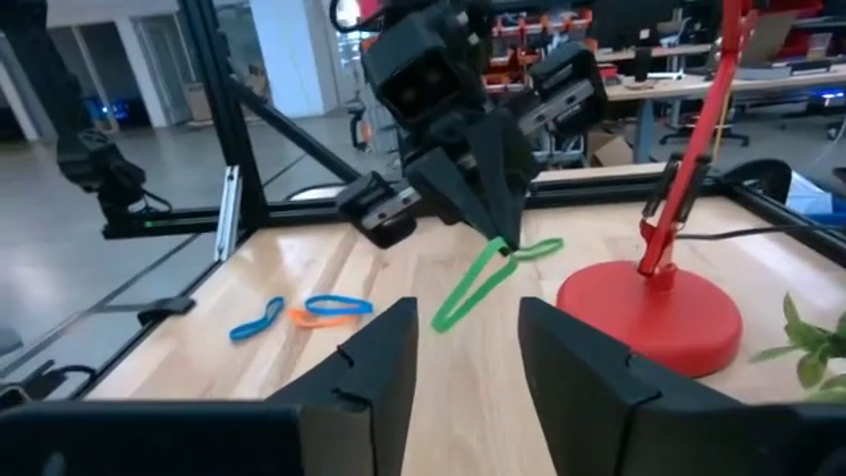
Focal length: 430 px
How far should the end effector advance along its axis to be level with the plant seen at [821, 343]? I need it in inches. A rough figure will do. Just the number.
4
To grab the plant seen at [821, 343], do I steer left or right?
right
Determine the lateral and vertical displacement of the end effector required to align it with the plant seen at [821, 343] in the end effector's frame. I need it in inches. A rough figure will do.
right 8, down 3
